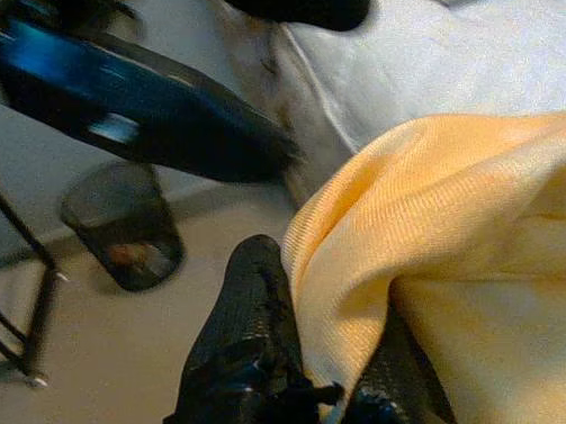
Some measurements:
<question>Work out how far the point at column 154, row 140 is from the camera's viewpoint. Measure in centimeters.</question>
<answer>9.9 centimeters</answer>
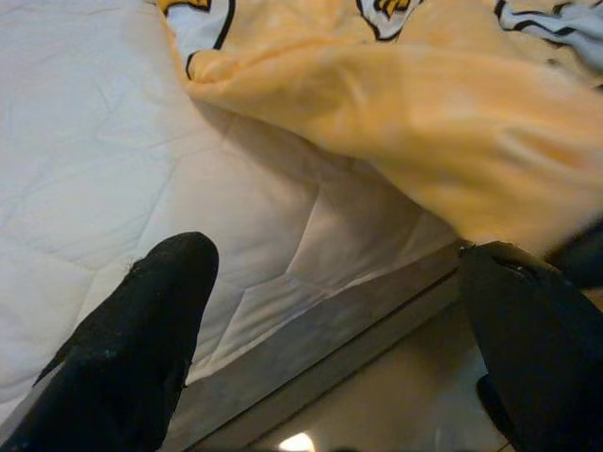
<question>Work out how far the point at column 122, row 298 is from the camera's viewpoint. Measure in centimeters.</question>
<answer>6.9 centimeters</answer>
